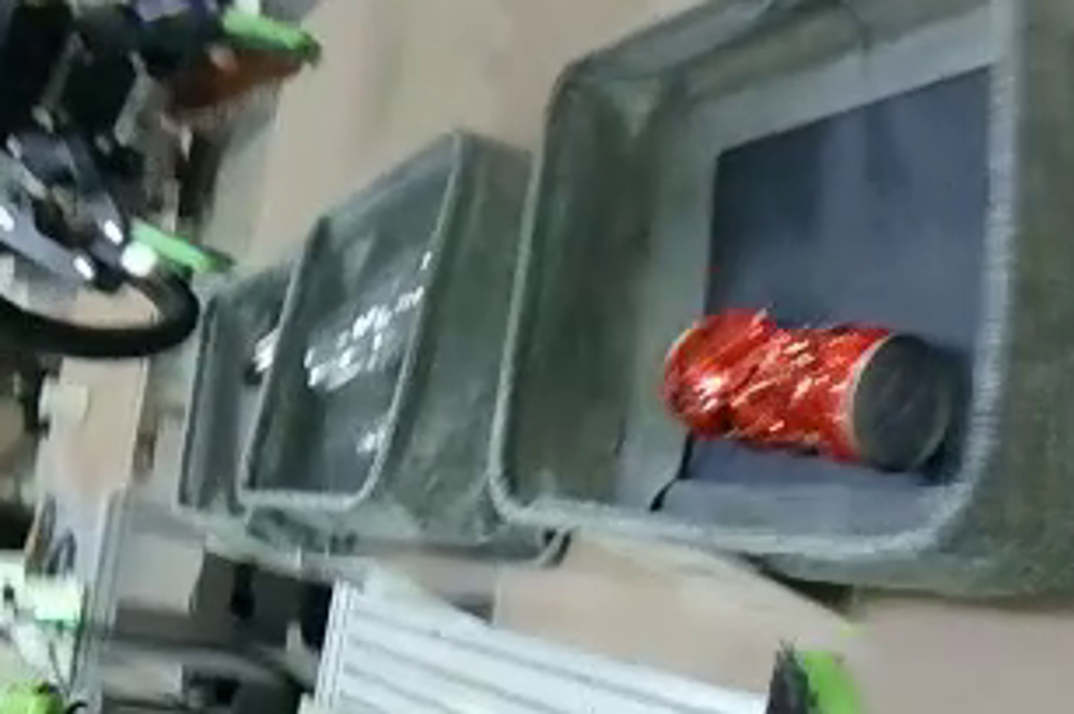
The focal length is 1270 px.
(1) distance the red can at column 855, row 397 and the grey basket at column 963, row 12
I need it in m. Roughly is fine.
Solution: 0.16 meters
(2) Width across the red can, please. I need it in m. Roughly is fine.
Solution: 0.05 meters
